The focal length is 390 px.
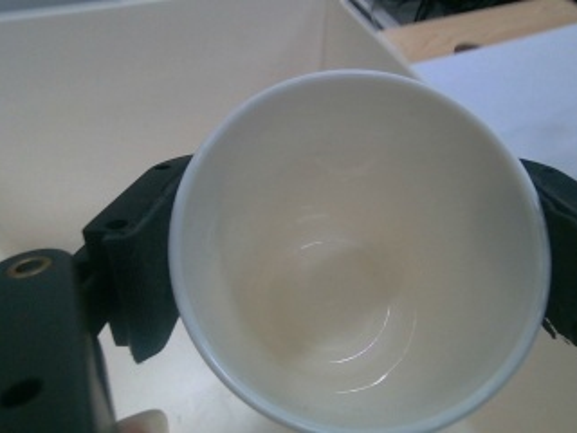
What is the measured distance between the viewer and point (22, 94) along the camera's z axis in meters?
0.199

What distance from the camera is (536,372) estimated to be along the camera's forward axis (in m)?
0.209

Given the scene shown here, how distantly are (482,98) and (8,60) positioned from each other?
38.5cm

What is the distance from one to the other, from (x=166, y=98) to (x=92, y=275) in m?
0.172

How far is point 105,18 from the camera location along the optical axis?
0.616 ft

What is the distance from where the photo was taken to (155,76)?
214mm

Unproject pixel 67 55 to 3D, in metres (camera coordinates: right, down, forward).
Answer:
(-0.104, -0.077, 0.193)

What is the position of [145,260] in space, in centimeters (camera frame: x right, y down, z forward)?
(-2.6, 0.8, 7.5)

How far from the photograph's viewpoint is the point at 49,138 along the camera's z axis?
0.218 meters

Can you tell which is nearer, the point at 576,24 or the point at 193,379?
the point at 193,379

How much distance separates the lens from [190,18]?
0.199m

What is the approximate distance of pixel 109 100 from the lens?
8.46 inches

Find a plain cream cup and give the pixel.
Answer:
(359, 248)

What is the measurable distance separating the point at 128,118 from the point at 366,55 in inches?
5.31

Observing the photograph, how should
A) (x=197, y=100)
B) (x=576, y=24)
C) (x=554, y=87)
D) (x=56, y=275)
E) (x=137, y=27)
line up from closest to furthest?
1. (x=56, y=275)
2. (x=137, y=27)
3. (x=197, y=100)
4. (x=554, y=87)
5. (x=576, y=24)

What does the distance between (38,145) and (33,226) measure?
6.0 centimetres

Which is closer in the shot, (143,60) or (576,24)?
(143,60)

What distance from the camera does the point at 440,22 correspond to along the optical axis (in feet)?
1.683
